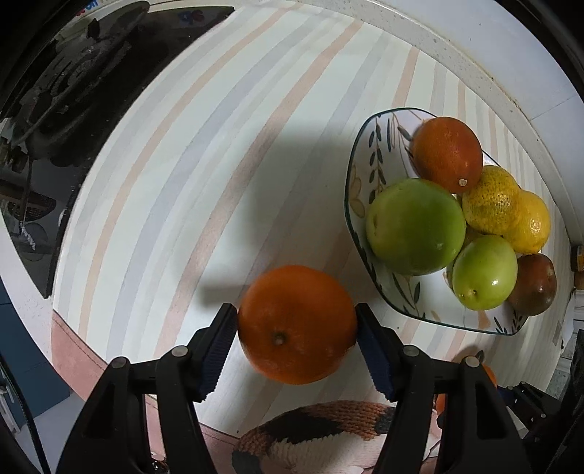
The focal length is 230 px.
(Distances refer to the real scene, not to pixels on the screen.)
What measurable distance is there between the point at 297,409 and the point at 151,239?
0.163 m

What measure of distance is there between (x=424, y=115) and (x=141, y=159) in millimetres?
228

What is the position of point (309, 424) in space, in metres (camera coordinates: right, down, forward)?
(0.013, 0.140, 0.136)

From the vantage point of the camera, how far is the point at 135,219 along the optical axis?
133 millimetres

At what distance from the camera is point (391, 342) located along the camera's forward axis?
75 mm

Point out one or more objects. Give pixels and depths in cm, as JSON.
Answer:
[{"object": "cat mat", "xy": [321, 434], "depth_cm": 13.6}, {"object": "striped cloth", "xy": [183, 182], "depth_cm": 13.9}, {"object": "patterned plate", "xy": [360, 182], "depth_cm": 12.6}]

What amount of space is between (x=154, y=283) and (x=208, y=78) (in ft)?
0.577

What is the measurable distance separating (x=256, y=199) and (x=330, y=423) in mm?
181

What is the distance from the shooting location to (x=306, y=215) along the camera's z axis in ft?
0.477

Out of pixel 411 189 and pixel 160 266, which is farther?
pixel 160 266

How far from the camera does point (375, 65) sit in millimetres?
162

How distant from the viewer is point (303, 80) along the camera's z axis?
152 millimetres

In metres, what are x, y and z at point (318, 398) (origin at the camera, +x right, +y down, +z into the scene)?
(0.018, 0.112, 0.138)

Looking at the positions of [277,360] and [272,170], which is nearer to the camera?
[277,360]

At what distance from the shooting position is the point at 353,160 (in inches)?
4.71

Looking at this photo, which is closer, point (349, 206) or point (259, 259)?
point (349, 206)

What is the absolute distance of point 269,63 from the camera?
0.495 feet

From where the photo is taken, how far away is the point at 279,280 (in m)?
0.096
